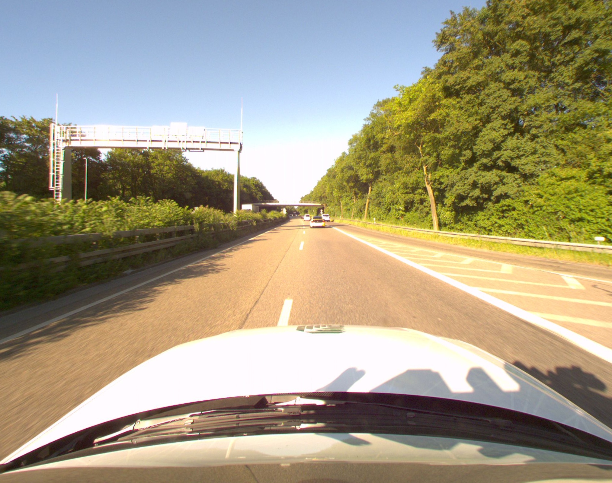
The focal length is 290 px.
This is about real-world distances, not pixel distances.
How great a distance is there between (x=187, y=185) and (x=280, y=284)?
64.3 m

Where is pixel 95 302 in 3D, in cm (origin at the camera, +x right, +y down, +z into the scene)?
(-380, 106, 558)

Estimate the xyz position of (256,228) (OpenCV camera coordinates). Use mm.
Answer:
(-4821, -1312, 28961)

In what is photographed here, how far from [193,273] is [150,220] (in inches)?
144

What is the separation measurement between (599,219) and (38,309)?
18.9 meters

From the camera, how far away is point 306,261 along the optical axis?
986cm

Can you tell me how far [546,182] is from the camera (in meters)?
14.2

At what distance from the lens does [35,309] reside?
17.4 feet

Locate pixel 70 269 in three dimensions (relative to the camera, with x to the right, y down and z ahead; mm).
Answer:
(-5059, 580, 6597)

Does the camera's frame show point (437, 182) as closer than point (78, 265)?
No

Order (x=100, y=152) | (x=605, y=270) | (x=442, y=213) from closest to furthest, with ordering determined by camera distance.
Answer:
(x=605, y=270) < (x=442, y=213) < (x=100, y=152)

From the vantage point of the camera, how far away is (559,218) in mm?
13875

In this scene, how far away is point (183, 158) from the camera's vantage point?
62832mm

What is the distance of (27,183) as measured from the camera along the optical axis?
43652 millimetres

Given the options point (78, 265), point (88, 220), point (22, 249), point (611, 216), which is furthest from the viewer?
point (611, 216)

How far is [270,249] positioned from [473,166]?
46.2ft

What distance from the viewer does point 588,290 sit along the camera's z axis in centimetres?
570

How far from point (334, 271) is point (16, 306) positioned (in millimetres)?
6223

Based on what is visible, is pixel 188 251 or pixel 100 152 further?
pixel 100 152

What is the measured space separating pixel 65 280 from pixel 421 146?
936 inches

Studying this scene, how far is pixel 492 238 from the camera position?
1503cm

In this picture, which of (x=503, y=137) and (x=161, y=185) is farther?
(x=161, y=185)

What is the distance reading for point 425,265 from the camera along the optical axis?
854 cm
